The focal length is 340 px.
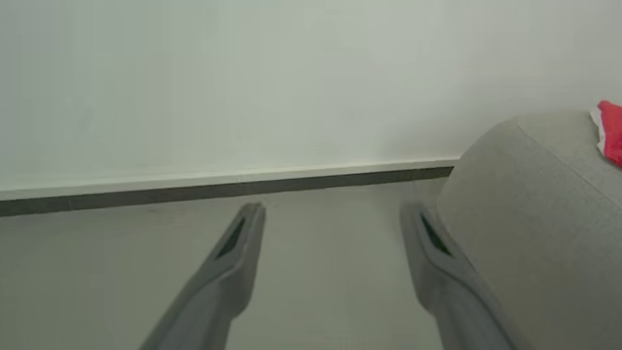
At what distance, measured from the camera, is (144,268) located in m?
0.537

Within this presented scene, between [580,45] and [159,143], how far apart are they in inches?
36.14

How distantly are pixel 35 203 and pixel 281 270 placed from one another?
16.56 inches

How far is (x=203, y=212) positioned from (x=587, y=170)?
0.600 m

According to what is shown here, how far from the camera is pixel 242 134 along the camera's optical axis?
1.998 feet

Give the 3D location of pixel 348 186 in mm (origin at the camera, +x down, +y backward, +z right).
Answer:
(27, -761, 84)

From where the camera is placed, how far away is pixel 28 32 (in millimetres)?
406

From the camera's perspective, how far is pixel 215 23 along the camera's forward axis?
468 mm

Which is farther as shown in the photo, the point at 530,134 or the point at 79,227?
the point at 79,227

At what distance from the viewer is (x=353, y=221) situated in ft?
2.245

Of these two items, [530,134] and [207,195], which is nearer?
[530,134]

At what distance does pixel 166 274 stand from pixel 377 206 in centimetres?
42.3

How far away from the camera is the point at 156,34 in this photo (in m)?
0.454

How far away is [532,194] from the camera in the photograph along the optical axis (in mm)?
434

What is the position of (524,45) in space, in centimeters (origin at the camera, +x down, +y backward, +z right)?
(-27.2, -67.3, 44.9)

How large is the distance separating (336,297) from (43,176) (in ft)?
1.663

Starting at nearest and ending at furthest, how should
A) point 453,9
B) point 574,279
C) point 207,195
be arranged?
point 574,279 < point 453,9 < point 207,195

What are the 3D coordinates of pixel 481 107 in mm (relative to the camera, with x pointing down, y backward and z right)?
(-156, -755, 393)

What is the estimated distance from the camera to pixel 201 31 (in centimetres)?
46.9

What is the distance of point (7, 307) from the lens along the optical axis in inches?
18.07

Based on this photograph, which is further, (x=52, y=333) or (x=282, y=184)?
(x=282, y=184)

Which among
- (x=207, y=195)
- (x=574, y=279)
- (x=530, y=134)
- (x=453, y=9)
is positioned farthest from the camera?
(x=207, y=195)

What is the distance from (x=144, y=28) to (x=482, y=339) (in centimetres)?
51.3
